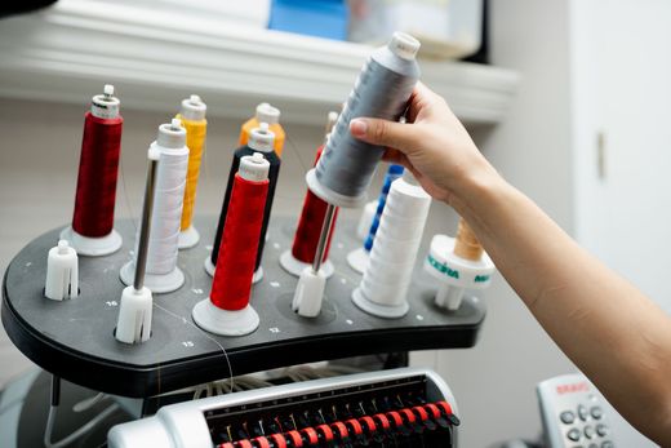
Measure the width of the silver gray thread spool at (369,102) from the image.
0.037 metres
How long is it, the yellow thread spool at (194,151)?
0.113 metres
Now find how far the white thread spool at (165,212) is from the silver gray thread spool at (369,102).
0.166 metres
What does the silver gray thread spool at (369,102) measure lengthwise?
0.124 metres
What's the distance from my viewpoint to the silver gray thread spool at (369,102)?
0.681 metres
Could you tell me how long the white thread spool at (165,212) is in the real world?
0.124 metres
